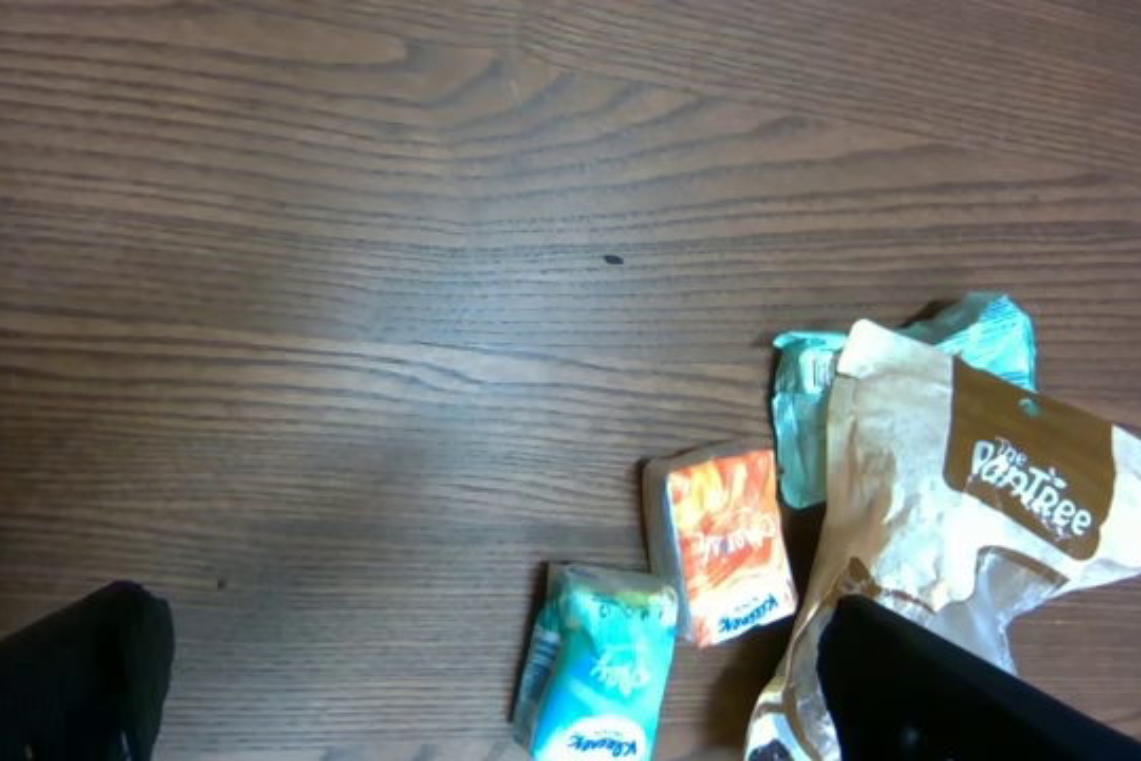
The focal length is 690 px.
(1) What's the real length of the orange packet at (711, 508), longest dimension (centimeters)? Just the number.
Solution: 7.7
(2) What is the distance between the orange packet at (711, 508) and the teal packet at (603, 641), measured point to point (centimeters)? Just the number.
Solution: 6.8
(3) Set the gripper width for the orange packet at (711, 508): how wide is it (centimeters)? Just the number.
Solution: 5.4
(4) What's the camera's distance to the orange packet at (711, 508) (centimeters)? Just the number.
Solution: 27.6
